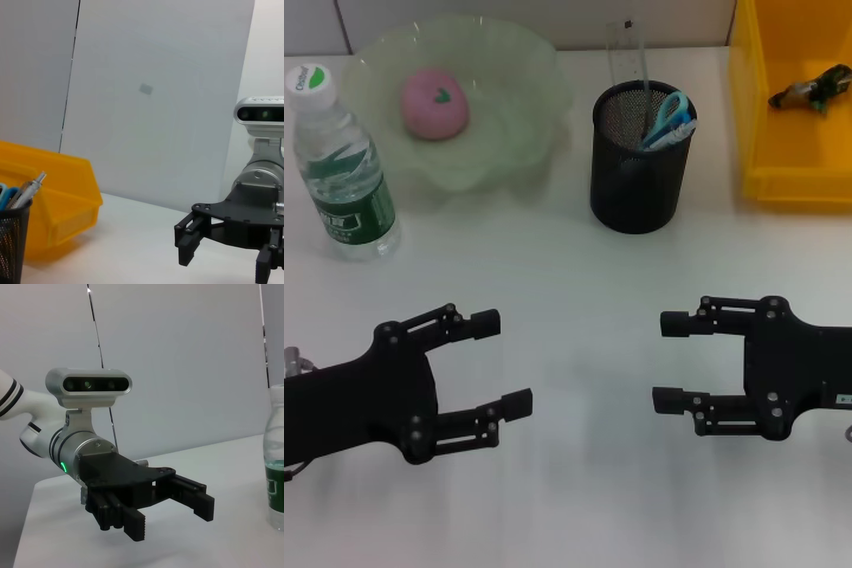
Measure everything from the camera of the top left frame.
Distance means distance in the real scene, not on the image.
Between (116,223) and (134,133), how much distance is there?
0.27 metres

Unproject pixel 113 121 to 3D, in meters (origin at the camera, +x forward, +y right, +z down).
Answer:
(0.883, -0.071, -0.050)

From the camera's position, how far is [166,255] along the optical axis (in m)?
0.56

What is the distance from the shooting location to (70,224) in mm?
469

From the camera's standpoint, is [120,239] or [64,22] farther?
[64,22]

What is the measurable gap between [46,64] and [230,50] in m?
0.41

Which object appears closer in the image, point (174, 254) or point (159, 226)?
point (174, 254)

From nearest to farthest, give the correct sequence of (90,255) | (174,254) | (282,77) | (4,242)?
(4,242) → (90,255) → (174,254) → (282,77)

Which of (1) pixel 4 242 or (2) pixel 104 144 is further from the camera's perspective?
(2) pixel 104 144

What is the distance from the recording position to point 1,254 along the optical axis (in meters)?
0.34

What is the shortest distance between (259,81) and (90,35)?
5.265ft

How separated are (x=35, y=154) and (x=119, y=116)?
32.1 cm

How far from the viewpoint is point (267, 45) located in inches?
87.43

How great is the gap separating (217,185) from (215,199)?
3.3cm

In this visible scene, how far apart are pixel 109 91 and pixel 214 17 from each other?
0.962ft

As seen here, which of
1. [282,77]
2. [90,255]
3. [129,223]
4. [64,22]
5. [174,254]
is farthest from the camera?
[282,77]

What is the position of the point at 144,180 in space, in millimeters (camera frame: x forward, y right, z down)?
(869, 6, 94)

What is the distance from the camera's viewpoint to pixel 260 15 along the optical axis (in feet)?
7.25

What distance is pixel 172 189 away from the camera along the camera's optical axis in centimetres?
85.3

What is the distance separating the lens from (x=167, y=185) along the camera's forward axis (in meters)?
0.86

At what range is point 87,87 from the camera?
35.26 inches

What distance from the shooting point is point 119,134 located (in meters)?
0.88

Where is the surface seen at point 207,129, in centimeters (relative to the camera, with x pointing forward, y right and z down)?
(83.0, 14.7, -2.9)
